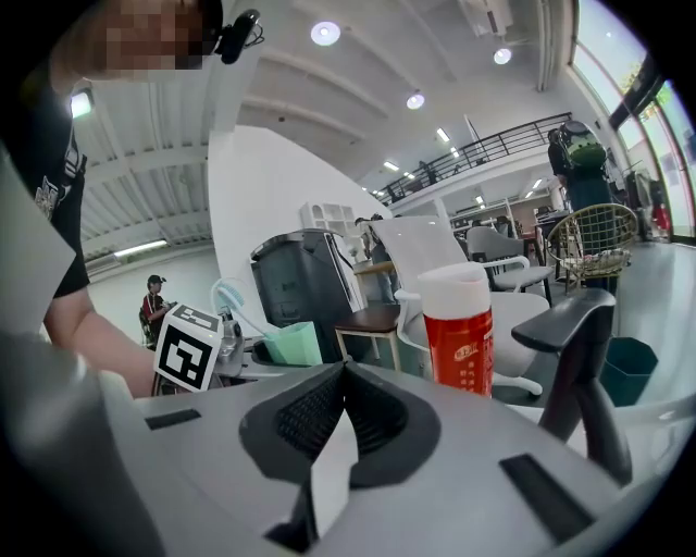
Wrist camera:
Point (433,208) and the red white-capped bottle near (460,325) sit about 6.31m from each other.
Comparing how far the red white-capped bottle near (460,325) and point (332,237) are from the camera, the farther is point (332,237).
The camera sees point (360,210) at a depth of 3.36m.
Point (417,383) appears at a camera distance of 0.07m.
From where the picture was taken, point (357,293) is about 1.31m away.
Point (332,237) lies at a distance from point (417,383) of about 1.23m.
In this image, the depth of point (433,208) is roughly 5.11m.
